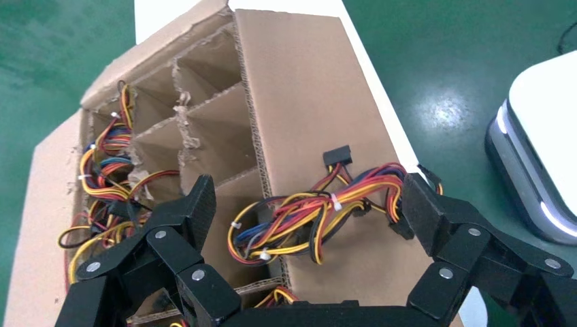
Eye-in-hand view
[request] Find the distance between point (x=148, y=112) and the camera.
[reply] I'd estimate 38.3 centimetres.
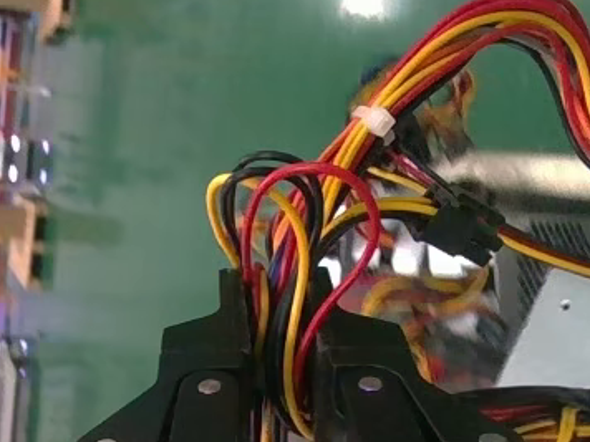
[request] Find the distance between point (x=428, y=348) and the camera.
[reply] I'd estimate 48.1 centimetres.
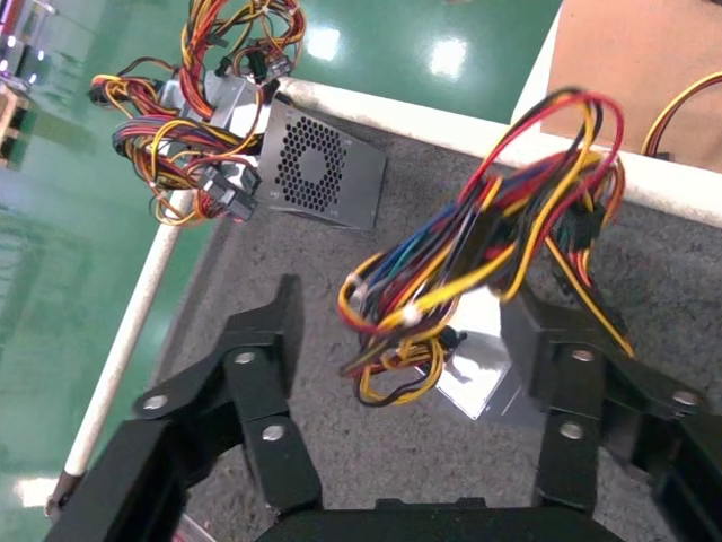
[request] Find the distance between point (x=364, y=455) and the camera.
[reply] I'd estimate 46.8 centimetres.
